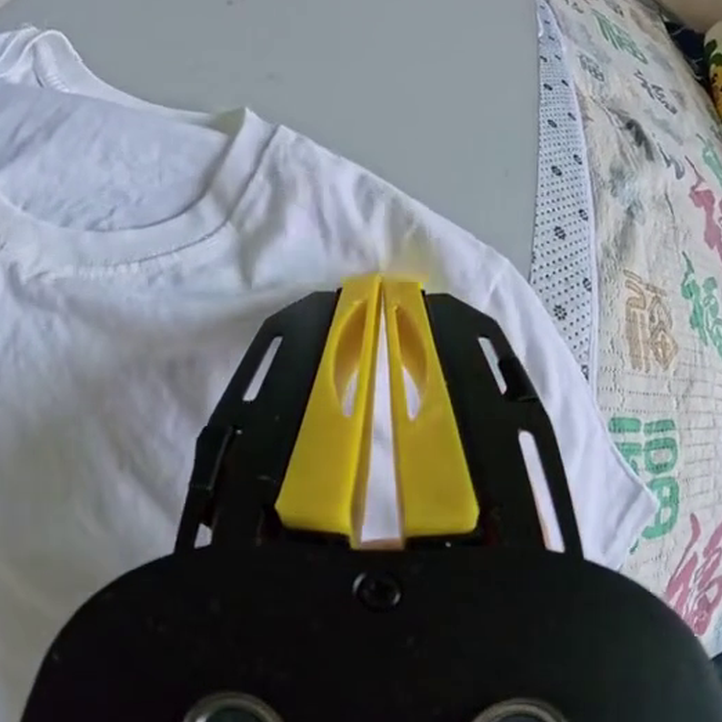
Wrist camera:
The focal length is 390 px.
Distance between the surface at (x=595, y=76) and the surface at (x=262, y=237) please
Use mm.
Roughly 605 millimetres in a straight line.
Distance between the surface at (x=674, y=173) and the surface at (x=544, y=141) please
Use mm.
Roughly 300 millimetres in a straight line.
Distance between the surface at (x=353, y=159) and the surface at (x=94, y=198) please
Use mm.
Roughly 158 millimetres in a straight line.
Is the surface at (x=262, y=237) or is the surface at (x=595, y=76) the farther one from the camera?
The more distant is the surface at (x=595, y=76).
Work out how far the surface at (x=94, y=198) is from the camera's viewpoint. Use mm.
That's 169 millimetres.
